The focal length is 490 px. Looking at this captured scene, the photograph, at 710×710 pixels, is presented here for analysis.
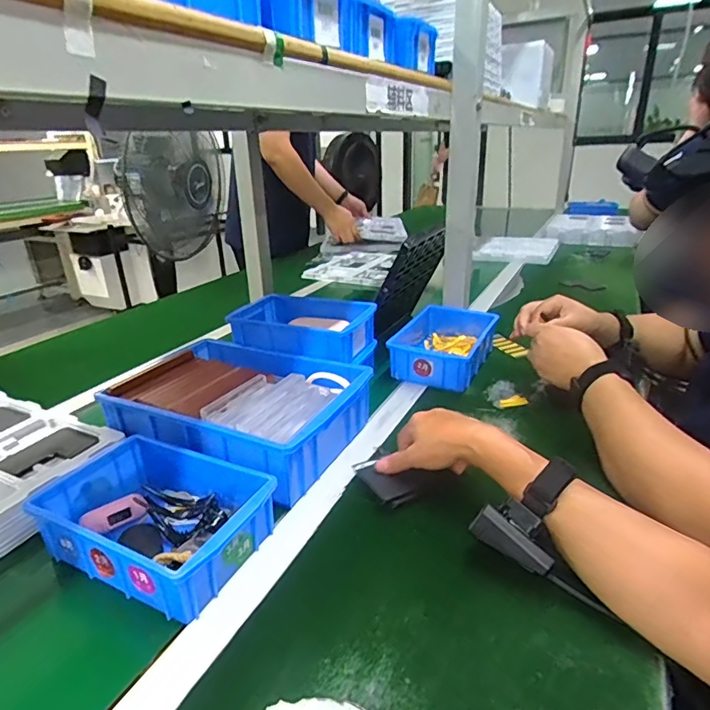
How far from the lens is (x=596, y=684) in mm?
349

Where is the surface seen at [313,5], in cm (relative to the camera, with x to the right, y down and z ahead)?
(-3.8, -31.4, 44.3)

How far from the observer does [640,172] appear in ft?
2.116

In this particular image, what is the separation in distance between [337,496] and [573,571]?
246 mm

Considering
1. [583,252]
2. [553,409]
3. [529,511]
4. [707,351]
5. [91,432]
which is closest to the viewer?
[529,511]

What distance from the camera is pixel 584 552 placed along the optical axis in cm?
40.0

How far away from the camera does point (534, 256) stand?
1765mm

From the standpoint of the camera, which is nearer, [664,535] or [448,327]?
[664,535]

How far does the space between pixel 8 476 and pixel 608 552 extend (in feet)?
1.908

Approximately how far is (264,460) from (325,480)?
8.4cm

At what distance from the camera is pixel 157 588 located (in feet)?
1.301

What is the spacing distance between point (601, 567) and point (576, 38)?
2532 millimetres

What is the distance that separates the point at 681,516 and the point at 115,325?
1.024 meters

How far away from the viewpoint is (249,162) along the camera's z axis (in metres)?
0.987

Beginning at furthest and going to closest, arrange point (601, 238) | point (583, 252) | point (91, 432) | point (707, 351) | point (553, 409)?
point (601, 238) → point (583, 252) → point (707, 351) → point (553, 409) → point (91, 432)

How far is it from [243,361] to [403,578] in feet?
1.384

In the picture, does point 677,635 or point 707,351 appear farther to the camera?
point 707,351

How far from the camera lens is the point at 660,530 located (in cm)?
38.8

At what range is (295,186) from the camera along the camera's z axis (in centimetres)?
157.2

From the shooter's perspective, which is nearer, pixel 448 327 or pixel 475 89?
pixel 475 89

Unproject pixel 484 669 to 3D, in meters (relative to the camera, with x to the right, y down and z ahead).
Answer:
(0.095, 0.231, 0.363)

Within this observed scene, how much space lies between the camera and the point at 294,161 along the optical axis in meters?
1.501

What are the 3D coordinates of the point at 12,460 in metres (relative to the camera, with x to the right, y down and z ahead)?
(-0.382, 0.118, 0.550)
